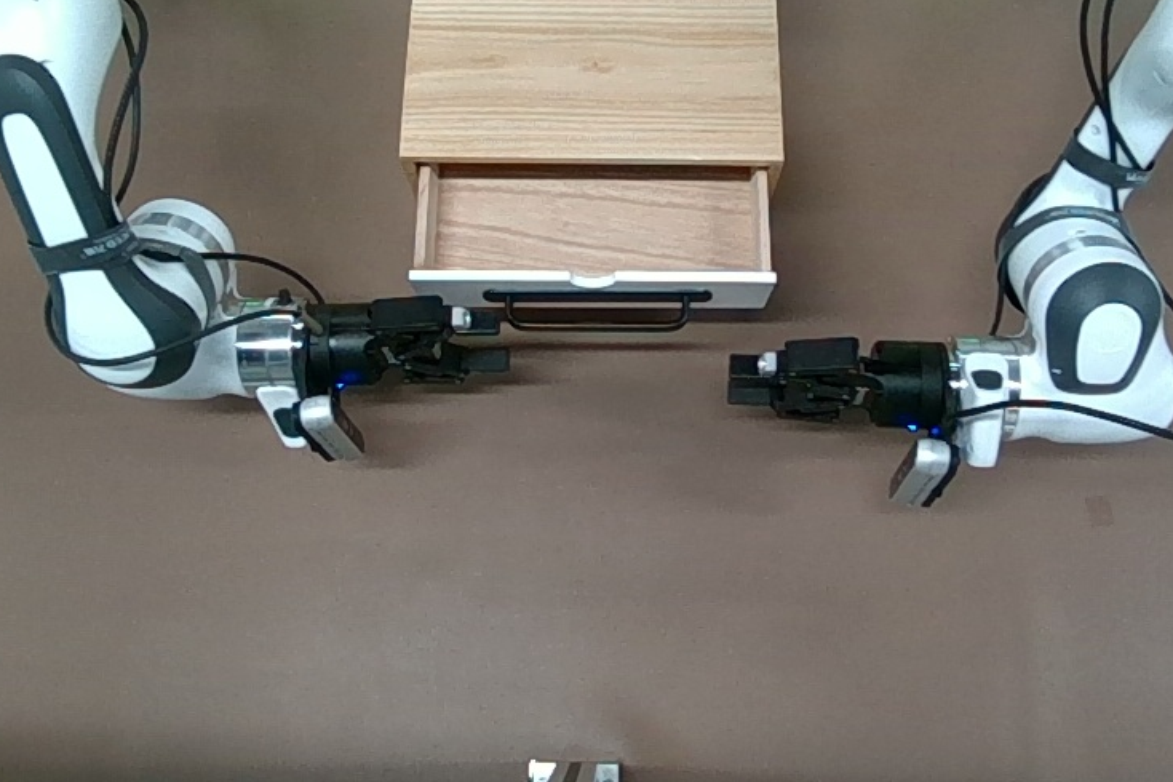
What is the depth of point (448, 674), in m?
1.000
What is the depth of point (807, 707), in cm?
99.0
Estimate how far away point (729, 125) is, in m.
0.947
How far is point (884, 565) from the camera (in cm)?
103.0
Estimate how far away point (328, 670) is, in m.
0.999
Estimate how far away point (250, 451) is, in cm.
106.6
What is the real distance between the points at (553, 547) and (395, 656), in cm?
18.3
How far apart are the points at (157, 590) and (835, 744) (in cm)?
66.9
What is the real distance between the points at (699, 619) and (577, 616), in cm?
11.9
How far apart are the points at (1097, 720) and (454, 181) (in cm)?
79.9
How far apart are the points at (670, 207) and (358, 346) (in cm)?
32.9
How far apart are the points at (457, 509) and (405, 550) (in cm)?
6.5
